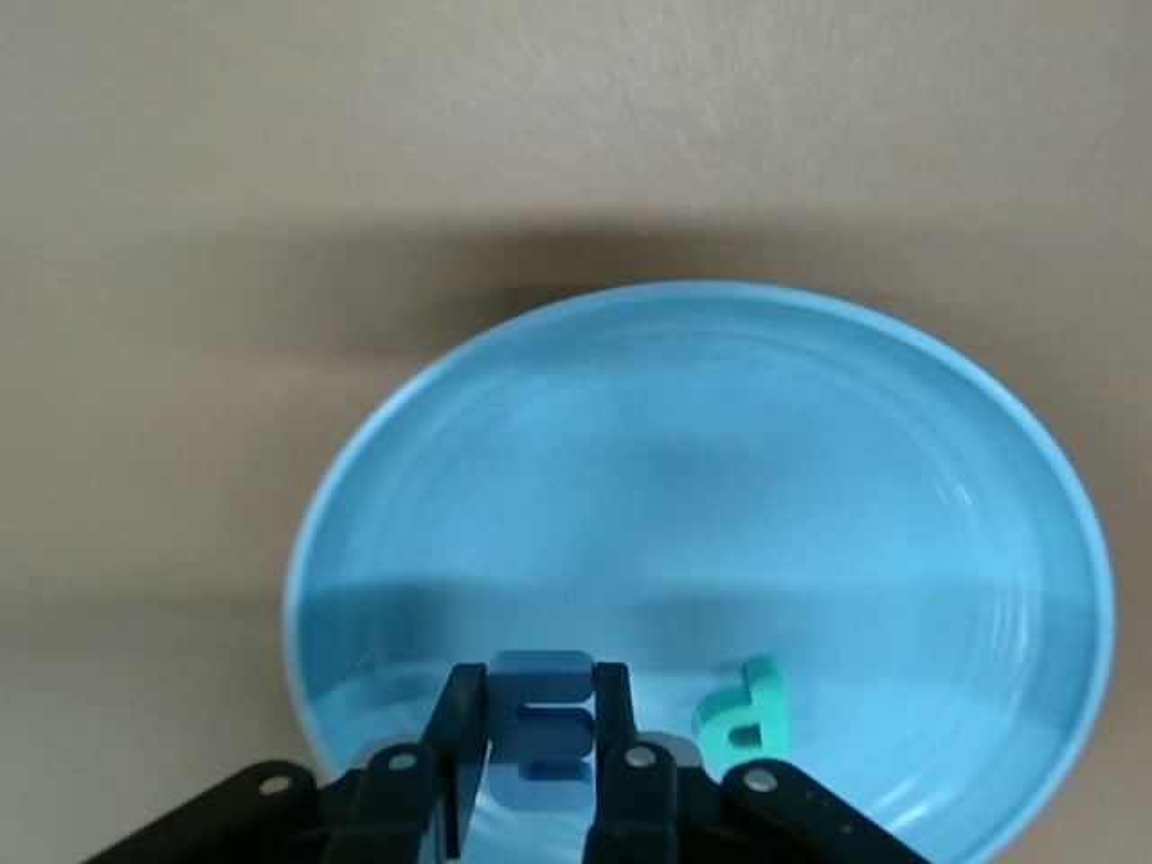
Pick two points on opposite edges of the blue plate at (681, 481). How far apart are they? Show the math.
Actual span ≈ 18.3 cm
Opposite edges: (317, 495), (1113, 613)
Span in pixels = √((1113 − 317)² + (613 − 495)²) = 805 px
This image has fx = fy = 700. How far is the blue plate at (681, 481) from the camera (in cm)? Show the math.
Distance = focal length × actual span ÷ span in pixels = 700 × 18.3 ÷ 805 = 15.9 cm
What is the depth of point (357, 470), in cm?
15.7
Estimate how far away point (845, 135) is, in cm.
14.8
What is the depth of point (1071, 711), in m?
0.170
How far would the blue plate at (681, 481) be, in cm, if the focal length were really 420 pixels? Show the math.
Distance = focal length × actual span ÷ span in pixels = 420 × 18.3 ÷ 805 = 9.5 cm
